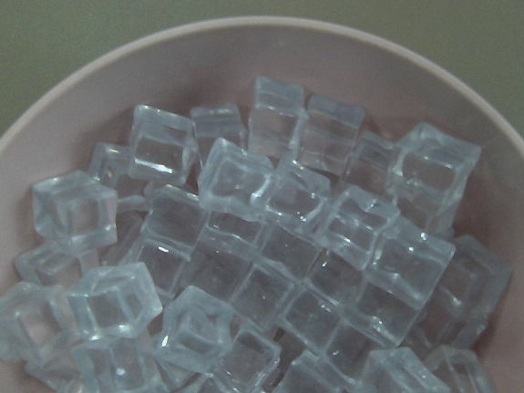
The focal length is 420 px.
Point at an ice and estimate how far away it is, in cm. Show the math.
Pixel: (74, 207)
Endpoints: (34, 211), (116, 211)
Size in the image = 116 - 34 = 82 px
Physical size ≈ 2.8 cm
Depth = focal length * physical size / size in the image = 420 * 2.8 / 82 = 14.3 cm
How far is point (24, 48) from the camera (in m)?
0.250
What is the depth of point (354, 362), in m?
0.161
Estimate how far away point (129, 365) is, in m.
0.148
